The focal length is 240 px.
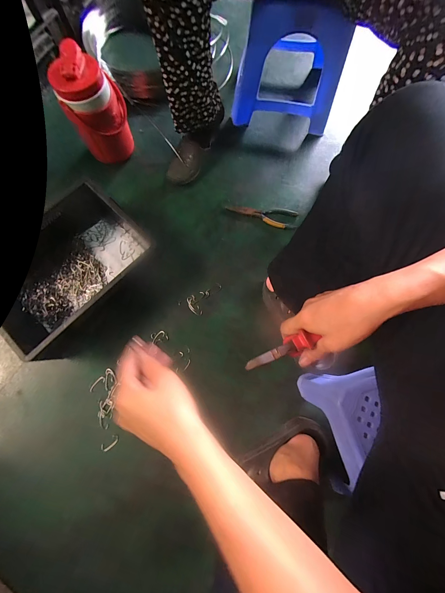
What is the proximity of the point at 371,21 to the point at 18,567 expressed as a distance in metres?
1.214

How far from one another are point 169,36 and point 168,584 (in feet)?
3.347

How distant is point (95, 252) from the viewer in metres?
0.630

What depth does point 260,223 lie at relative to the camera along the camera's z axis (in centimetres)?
64.9

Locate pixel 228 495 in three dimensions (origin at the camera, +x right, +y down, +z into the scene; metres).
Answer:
(0.005, 0.153, 0.188)

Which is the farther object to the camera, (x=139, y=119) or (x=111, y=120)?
(x=139, y=119)

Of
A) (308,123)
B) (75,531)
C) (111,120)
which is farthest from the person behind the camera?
(308,123)

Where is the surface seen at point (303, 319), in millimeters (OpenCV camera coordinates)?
(93, 27, 279)

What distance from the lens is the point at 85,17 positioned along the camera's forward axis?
710mm

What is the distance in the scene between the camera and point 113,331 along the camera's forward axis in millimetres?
577

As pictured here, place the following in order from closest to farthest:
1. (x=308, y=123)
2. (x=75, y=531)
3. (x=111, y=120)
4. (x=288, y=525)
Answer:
(x=288, y=525)
(x=75, y=531)
(x=111, y=120)
(x=308, y=123)

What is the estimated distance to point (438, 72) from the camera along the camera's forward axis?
35.5 centimetres

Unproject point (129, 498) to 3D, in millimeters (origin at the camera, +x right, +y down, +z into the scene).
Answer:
(-202, 440, 529)

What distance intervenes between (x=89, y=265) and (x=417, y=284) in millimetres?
646

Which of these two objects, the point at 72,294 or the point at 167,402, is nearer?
the point at 167,402

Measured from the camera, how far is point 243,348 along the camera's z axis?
22.91 inches

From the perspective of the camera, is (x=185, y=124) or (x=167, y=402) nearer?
(x=167, y=402)

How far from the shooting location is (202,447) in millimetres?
206

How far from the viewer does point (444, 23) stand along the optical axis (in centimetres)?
31.9

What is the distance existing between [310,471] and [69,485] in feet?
1.687

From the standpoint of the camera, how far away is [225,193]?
0.682 meters

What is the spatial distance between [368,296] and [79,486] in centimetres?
68.8

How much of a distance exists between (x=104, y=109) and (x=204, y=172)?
10.58 inches
